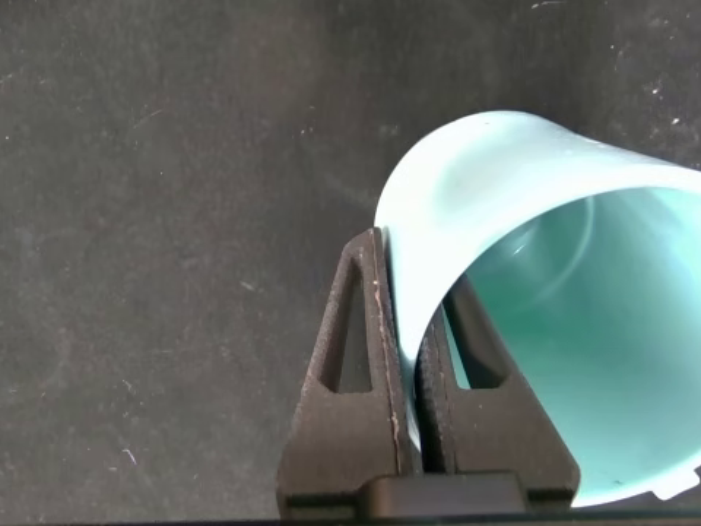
| the mug near column 596, row 292 range from camera | 6 inches |
| lens-to-surface at column 104, row 501 distance | 8 inches |
| the mug near column 596, row 292–the surface at column 101, row 459 distance | 8 inches |
